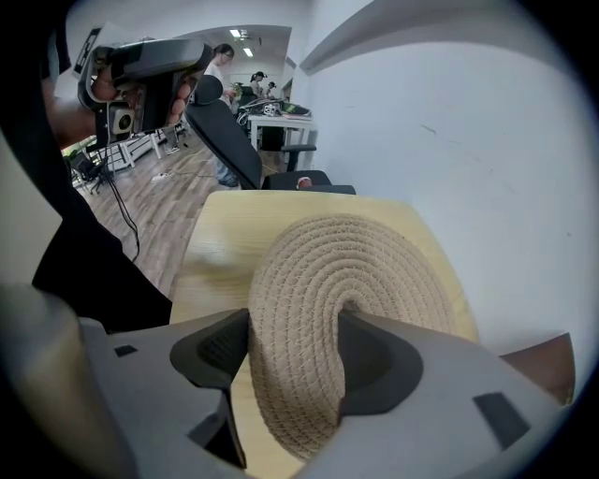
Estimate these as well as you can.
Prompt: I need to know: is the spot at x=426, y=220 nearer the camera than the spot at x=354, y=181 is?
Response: Yes.

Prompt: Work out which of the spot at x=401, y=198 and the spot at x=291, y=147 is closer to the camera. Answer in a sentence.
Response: Between the spot at x=291, y=147 and the spot at x=401, y=198, the nearer to the camera turns out to be the spot at x=401, y=198.

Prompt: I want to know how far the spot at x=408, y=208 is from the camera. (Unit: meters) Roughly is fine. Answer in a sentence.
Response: Measured from the camera, the spot at x=408, y=208 is 0.39 m away.

